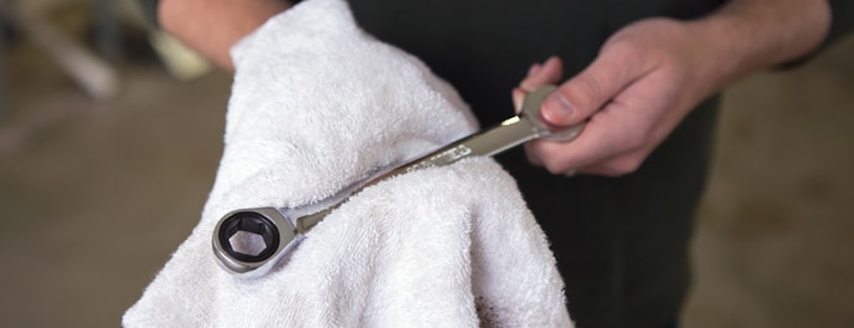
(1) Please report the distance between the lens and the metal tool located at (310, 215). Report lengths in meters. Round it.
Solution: 0.76 meters
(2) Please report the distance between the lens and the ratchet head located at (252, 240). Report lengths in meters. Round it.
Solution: 0.75 meters
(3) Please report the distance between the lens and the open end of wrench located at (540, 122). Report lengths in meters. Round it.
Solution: 0.90 meters
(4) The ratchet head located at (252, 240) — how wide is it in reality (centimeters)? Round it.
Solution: 4 centimeters
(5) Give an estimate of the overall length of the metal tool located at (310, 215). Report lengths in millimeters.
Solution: 211 millimeters
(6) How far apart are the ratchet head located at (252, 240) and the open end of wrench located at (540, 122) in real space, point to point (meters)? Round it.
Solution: 0.23 meters
